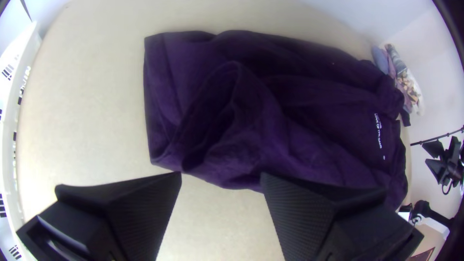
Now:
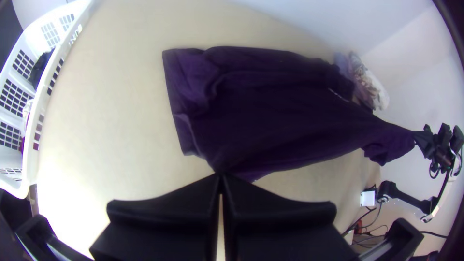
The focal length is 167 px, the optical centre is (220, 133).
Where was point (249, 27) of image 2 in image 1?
[285, 22]
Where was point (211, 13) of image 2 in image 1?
[222, 4]
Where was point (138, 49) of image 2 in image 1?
[101, 108]
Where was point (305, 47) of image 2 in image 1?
[349, 45]
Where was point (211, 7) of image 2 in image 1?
out of view
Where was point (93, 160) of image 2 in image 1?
out of view
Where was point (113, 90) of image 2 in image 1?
hidden
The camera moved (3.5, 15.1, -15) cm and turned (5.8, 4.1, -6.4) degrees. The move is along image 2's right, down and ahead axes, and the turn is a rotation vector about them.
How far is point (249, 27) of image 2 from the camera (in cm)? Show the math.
Same point in image 1: (285, 22)
Lens distortion: too large to triangulate
Depth by eye ≈ 41.9 cm
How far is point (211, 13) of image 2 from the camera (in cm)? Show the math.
Same point in image 1: (222, 4)
Lens distortion: too large to triangulate
Depth by eye ≈ 38.7 cm
